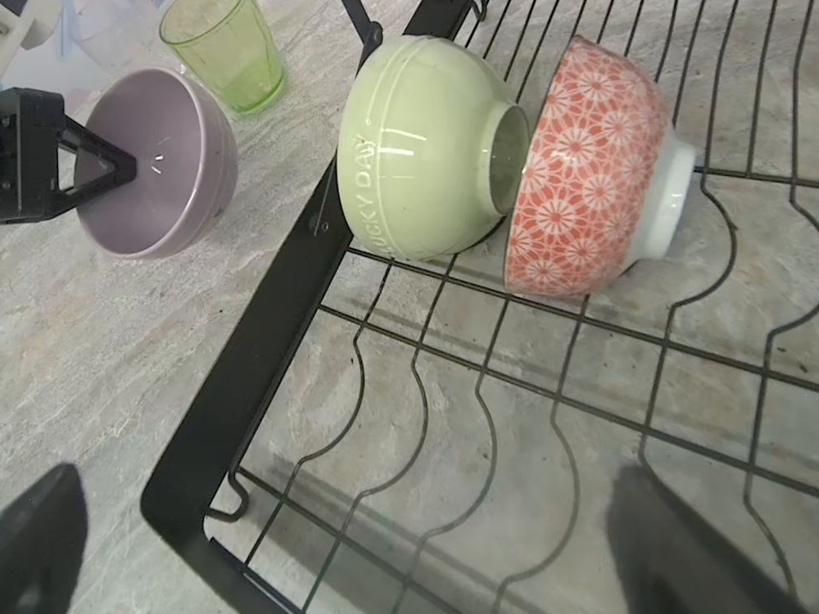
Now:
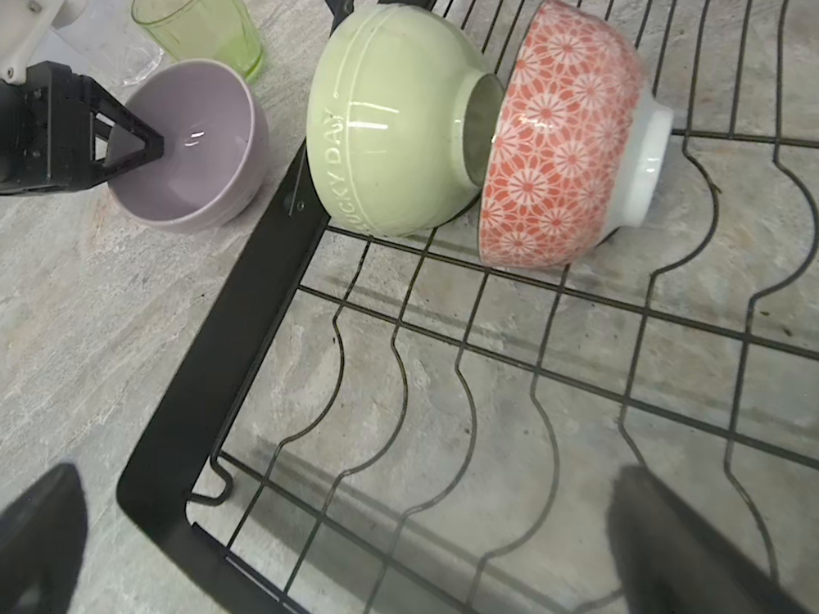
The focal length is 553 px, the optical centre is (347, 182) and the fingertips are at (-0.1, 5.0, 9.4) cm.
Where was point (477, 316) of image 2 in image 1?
[497, 342]
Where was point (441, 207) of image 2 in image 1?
[465, 233]
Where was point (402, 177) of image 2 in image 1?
[428, 202]
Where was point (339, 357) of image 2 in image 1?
[359, 377]
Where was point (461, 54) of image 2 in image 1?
[488, 86]
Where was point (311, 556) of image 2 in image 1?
[329, 576]
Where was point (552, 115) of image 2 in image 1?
[581, 149]
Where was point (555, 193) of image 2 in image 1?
[582, 223]
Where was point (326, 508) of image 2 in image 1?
[345, 528]
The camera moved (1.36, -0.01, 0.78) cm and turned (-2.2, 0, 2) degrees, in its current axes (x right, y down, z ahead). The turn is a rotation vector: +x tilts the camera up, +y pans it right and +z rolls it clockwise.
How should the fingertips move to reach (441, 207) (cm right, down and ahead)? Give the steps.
Same point in image 1: (465, 233)
Lens distortion: small
With the camera's turn undone = (465, 233) rotated by (2.2, 0, -2) degrees = (466, 208)
Parallax in x = 466 - 441 = 25 px
Pixels from centre = 466 - 347 = 119 px
Depth = (focal length * move right - pixels from centre * move ahead) / parallax = (553 * 1.36 - 119 * 0.78) / 25 = (752.08 - 92.82) / 25 = 659.26 / 25 = 26.4 cm
Right of the camera = (x - centre x) * depth / focal length = (441 - 347) * 26.4 / 553 = 4.5 cm
Down from the camera = (y - centre y) * depth / focal length = (207 - 182) * 26.4 / 553 = 1.2 cm
Offset = (right, down, depth) - fingertips = (4.5, 1.2, 26.4) - (-0.1, 5.0, 9.4) = (4.6, -3.8, 17.0) cm
If I closed now, would that point be between the fingertips? no
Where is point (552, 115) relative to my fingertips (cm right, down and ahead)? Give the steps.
Same point in image 1: (581, 149)
Lens distortion: small
With the camera's turn undone = (581, 149) rotated by (2.2, 0, -2) degrees = (580, 119)
Parallax in x = 580 - 552 = 28 px
Pixels from centre = 580 - 347 = 233 px
Depth = (focal length * move right - pixels from centre * move ahead) / parallax = (553 * 1.36 - 233 * 0.78) / 28 = (752.08 - 181.74) / 28 = 570.34 / 28 = 20.4 cm
Right of the camera ~ 7.6 cm
Down from the camera ~ -2.3 cm
Offset = (right, down, depth) - fingertips = (7.6, -2.3, 20.4) - (-0.1, 5.0, 9.4) = (7.7, -7.3, 11.0) cm
If I closed now, would that point be between the fingertips? no
